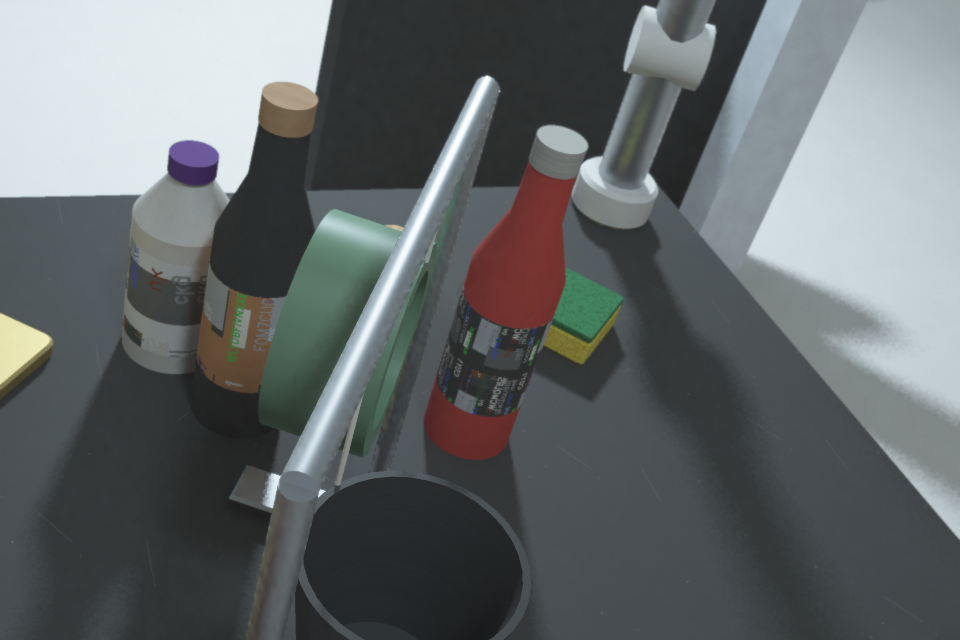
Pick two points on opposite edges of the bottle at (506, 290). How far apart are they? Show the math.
Real span ≈ 5.8 cm
Opposite edges: (466, 277), (556, 307)
Span in the image = √((556 - 466)² + (307 - 277)²) = 95 px
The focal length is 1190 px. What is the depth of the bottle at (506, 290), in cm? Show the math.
Depth = focal length × real span / span in the image = 1190 × 5.8 / 95 = 72.7 cm
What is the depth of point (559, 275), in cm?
71.6
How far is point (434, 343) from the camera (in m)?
0.875
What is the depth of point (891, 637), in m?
0.759
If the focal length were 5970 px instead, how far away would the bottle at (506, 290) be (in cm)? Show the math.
Depth = focal length × real span / span in the image = 5970 × 5.8 / 95 = 364.5 cm
